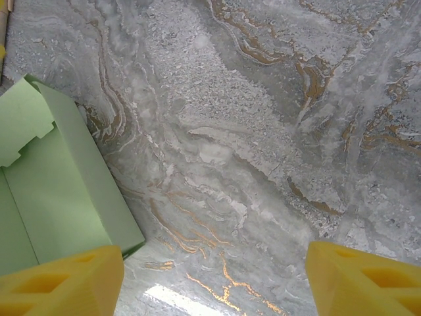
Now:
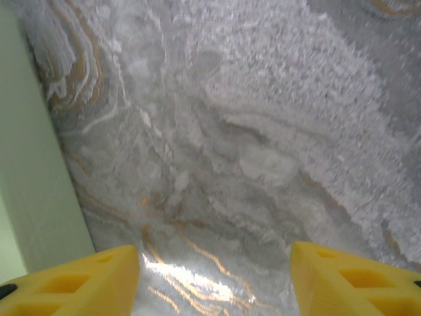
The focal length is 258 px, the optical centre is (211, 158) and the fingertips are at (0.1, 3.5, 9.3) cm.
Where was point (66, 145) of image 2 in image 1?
[110, 159]
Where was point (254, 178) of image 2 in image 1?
[208, 162]
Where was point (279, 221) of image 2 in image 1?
[226, 186]
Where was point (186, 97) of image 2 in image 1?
[169, 124]
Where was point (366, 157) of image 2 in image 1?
[270, 140]
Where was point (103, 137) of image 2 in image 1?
[129, 152]
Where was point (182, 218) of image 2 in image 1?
[171, 191]
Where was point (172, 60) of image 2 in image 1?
[161, 107]
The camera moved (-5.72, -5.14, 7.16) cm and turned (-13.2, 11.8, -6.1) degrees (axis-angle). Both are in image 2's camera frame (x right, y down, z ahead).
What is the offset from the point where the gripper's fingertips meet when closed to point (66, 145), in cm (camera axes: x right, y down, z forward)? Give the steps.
Same point in image 1: (110, 159)
Lens distortion: small
Without the rotation = (110, 159) rotated by (13.2, -11.8, 6.1) degrees = (41, 79)
Disparity in y = 79 - 145 = -66 px
Pixels from centre = 79 - 158 = -79 px
Depth = (focal length × move down - pixels from centre × move ahead) / disparity = (258 × (-5.14) - (-79) × 7.16) / (-66) = (-1326.12 - (-565.64)) / (-66) = -760.48 / (-66) = 11.5 cm
Right of the camera = (x - centre x) × depth / focal length = (66 - 211) × 11.5 / 258 = -6.5 cm
Down from the camera = (y - centre y) × depth / focal length = (145 - 158) × 11.5 / 258 = -0.6 cm
From the fingertips = (right, down, depth) - fingertips = (-6.5, -0.6, 11.5) - (0.1, 3.5, 9.3) = (-6.6, -4.1, 2.2) cm
Would closing now pinch that exact spot? no
